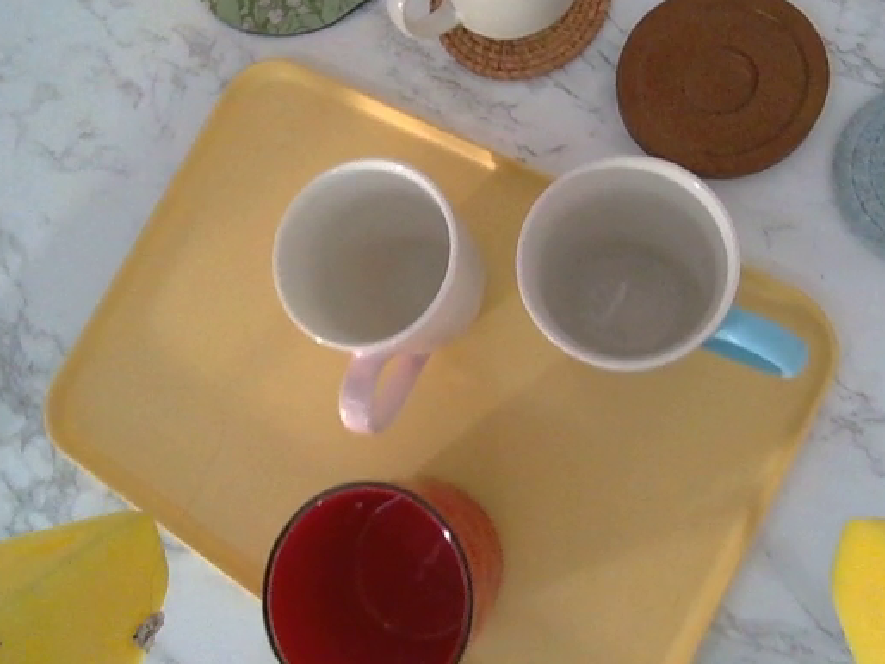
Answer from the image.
Operator: If this photo were flipped top-to-bottom, which side of the light blue handle seen at x=753, y=341 would the red cup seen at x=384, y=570 be on: right or left?
Robot: Left.
Operator: Which direction, left or right, do you sweep the red cup to get it closer to the gripper, as the camera sees it?
Robot: Right.
